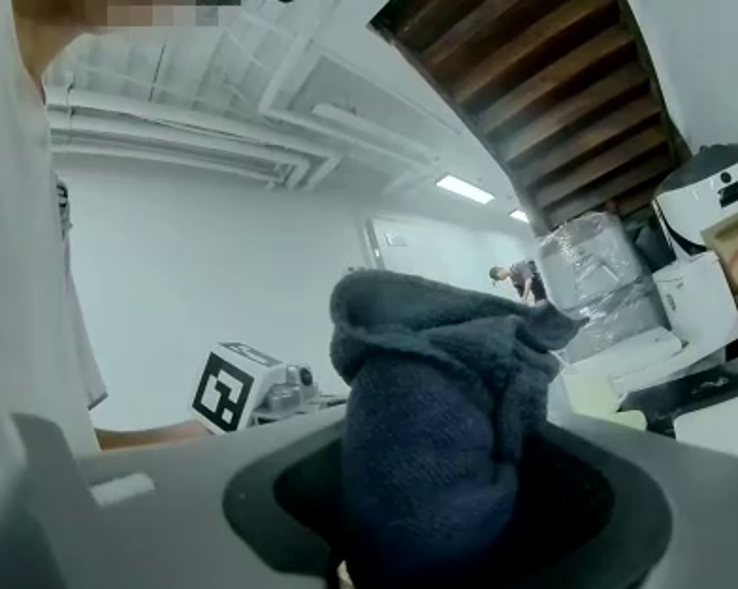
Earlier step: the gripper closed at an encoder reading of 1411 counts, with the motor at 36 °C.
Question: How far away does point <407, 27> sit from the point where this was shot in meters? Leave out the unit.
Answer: 1.20

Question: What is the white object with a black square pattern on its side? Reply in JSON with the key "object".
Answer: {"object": "box with a fiducial marker"}

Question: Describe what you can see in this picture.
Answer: A dark bunched cloth stands in front of a dark opening in a grey surface, in a white-walled room with pipes along the ceiling, a wooden staircase overhead and a person in the background.

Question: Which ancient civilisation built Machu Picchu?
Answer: The Inca

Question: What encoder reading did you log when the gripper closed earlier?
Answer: The encoder reading was 1411 counts.

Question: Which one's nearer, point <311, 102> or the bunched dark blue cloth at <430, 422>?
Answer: bunched dark blue cloth at <430, 422>

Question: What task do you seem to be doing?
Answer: I seem to be handling a piece of cloth.

